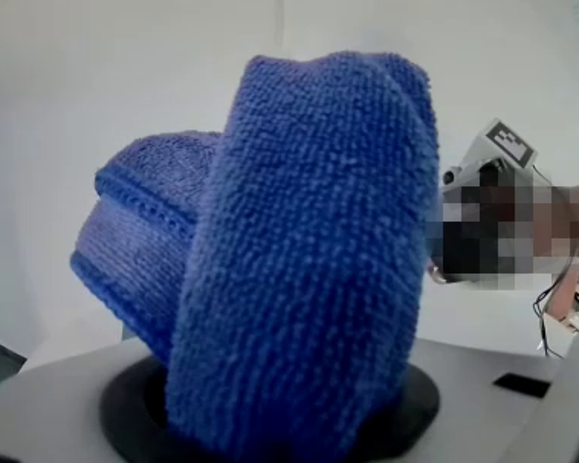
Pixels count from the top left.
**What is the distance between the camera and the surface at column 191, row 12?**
approx. 43.0 cm

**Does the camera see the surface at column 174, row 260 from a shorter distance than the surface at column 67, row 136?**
yes

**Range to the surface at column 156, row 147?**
approx. 6.8 cm

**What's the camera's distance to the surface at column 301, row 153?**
approx. 5.4 cm

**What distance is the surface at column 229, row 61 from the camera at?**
approx. 48.5 cm

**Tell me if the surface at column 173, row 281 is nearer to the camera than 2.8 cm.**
no

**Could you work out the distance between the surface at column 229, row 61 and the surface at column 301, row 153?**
approx. 61.8 cm

